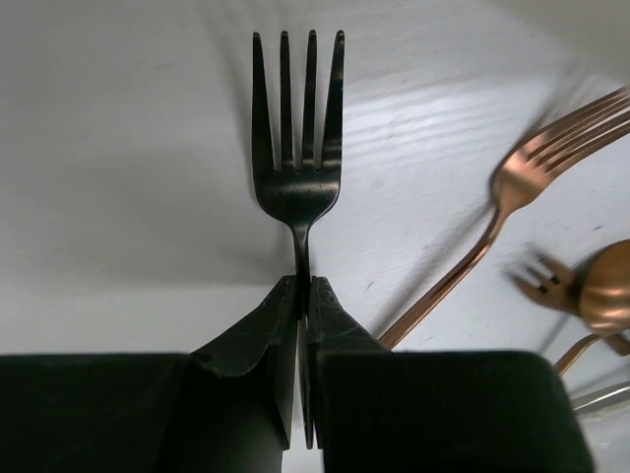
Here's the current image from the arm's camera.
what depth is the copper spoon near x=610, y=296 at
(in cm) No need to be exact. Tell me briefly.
Somewhere near 19 centimeters.
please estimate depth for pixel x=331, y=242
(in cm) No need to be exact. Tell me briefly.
Maybe 14 centimeters.
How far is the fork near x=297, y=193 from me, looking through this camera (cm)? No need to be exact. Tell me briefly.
It's roughly 12 centimeters from the lens.
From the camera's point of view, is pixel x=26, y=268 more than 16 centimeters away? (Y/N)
N
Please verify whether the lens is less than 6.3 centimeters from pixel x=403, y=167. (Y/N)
N
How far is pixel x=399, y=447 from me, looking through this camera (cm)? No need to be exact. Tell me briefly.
Somewhere near 3 centimeters.
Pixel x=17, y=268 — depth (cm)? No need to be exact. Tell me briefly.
Roughly 12 centimeters.
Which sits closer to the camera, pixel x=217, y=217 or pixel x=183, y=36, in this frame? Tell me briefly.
Pretty sure it's pixel x=183, y=36.
